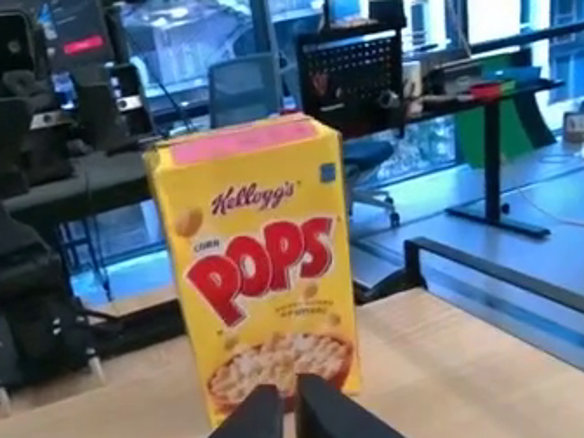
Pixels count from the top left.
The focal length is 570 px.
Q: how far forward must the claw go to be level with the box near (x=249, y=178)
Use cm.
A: 12.2 cm
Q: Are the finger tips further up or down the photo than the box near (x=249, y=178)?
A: down
